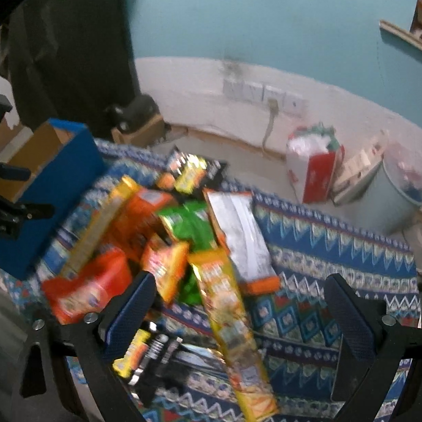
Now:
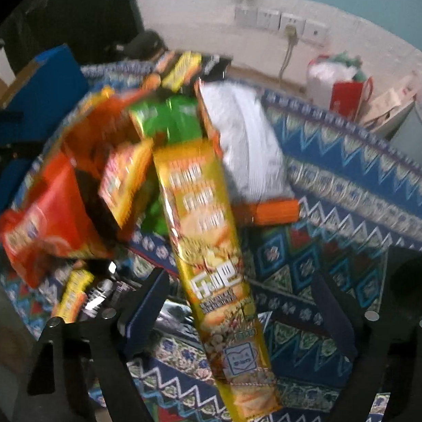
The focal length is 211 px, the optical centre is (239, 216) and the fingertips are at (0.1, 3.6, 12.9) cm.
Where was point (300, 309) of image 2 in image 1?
[284, 346]
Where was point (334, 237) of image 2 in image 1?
[306, 298]
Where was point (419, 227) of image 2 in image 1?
[373, 281]
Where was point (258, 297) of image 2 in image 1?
[256, 340]
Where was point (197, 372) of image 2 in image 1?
[217, 393]
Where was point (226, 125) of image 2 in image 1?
[230, 231]
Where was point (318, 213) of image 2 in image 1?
[293, 282]
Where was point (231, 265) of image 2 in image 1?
[241, 322]
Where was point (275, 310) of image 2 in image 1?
[268, 347]
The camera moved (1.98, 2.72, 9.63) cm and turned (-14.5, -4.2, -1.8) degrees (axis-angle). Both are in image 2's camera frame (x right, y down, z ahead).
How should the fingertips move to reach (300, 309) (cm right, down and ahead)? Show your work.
Same point in image 1: (284, 346)
Lens distortion: too large to triangulate
Depth ≈ 17.0 cm
Right of the camera ≈ 5.5 cm
Down from the camera ≈ 8.3 cm
From the fingertips = (right, down, depth) − fingertips = (5.5, 8.3, 17.0) − (0.1, 3.6, 12.9) = (5.4, 4.7, 4.1) cm
Would closing now pinch that exact spot? no
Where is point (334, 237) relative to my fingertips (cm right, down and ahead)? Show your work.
Same point in image 1: (306, 298)
Lens distortion: large, but it has little effect on this depth
Corrected for the turn = (306, 298) rotated by (14.5, 4.2, 1.8) degrees = (317, 244)
Parallax in x = 317 − 334 = -17 px
Pixels from centre = 317 − 239 = 78 px
Depth = (focal length × move right − pixels from centre × move ahead) / parallax = (211 × 1.98 − 78 × 9.63) / (-17) = (417.78 − 751.14) / (-17) = -333.36 / (-17) = 19.6 cm
Right of the camera ≈ 9.6 cm
Down from the camera ≈ 2.1 cm
From the fingertips = (right, down, depth) − fingertips = (9.6, 2.1, 19.6) − (0.1, 3.6, 12.9) = (9.5, -1.5, 6.7) cm
Would closing now pinch that exact spot? no
